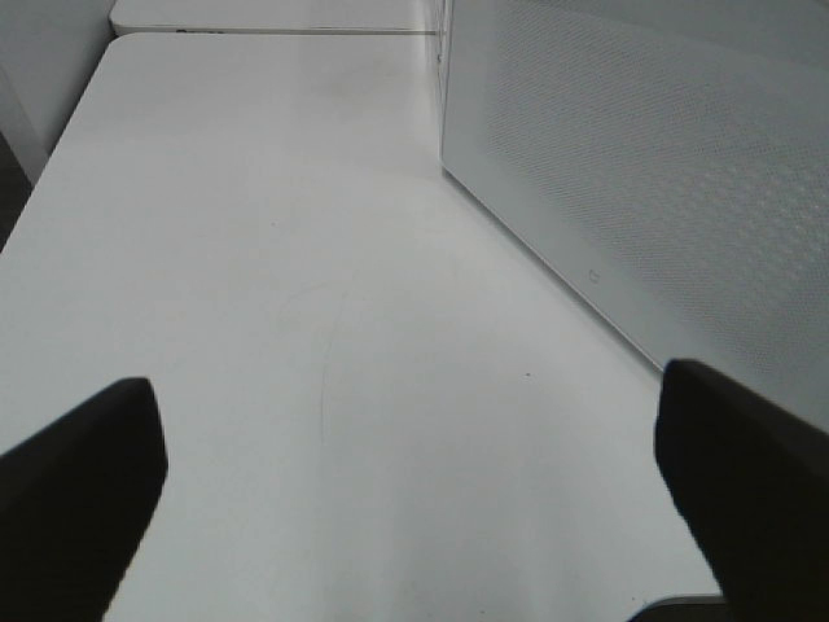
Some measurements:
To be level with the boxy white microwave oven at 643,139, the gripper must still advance 25 cm.
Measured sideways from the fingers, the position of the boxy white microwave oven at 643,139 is 13 cm right.
